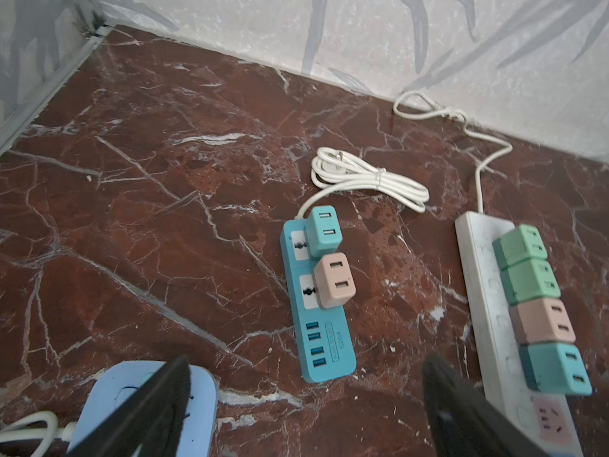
The approach depth from the fingertips to the pale blue socket block @ [199, 397] is about 7.6 cm.
Centering the tool tip on the pale blue socket block @ [199, 397] calls for a sideways translation of 8.7 cm to the left.
The vertical component of the pale blue socket block @ [199, 397]'s offset from the gripper axis, in the wrist image, is 13.6 cm down.
